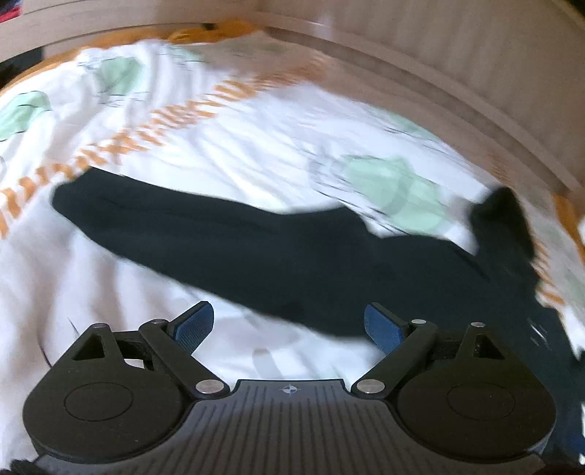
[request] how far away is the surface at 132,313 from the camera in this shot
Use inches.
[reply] Looks like 6.7 inches.
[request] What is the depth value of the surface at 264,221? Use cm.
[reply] Maybe 27.9 centimeters.
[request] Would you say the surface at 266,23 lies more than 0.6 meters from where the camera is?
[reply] Yes
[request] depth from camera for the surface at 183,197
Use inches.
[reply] Estimated at 10.7 inches.
